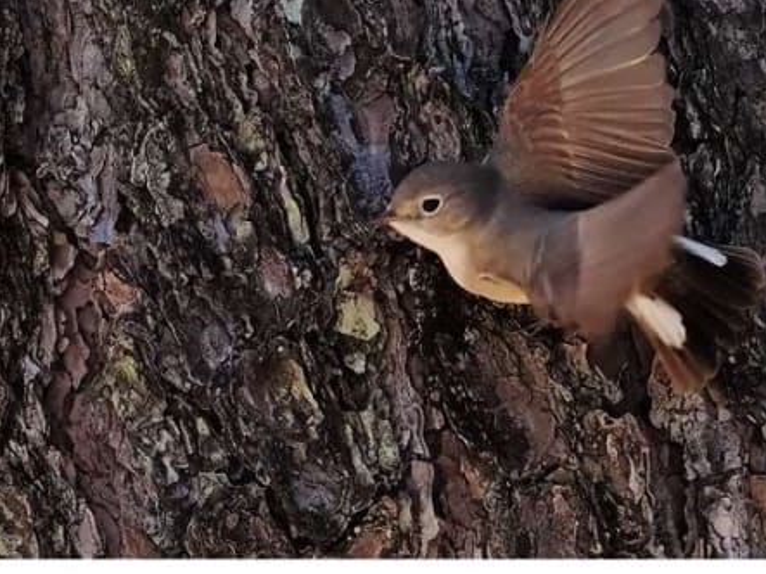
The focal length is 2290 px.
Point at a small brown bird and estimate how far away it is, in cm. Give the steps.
Pixel: (590, 192)
Endpoints: (559, 6), (680, 389)
Size in pixels = √((680 - 559)² + (389 - 6)²) = 402 px
Real size ≈ 11.3 cm
Depth = focal length × real size / size in pixels = 2290 × 11.3 / 402 = 64.4 cm
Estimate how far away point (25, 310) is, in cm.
67.1
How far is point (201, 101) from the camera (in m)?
0.671
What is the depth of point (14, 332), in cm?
67.1
